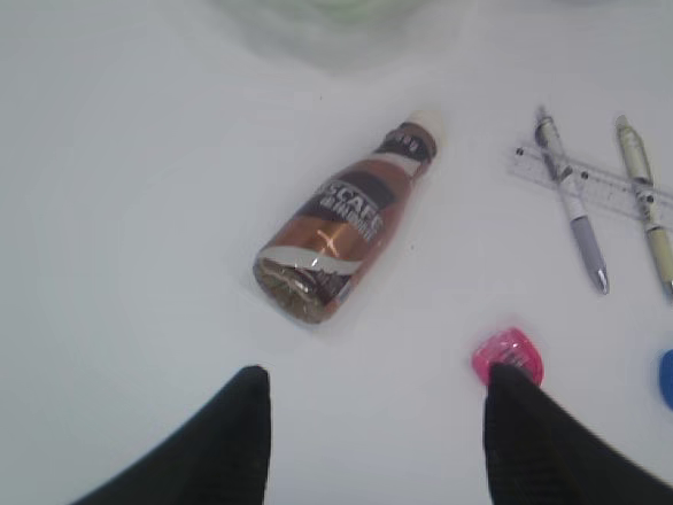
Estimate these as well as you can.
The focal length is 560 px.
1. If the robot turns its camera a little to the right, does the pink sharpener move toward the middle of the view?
Yes.
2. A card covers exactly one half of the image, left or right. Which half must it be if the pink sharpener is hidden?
Right.
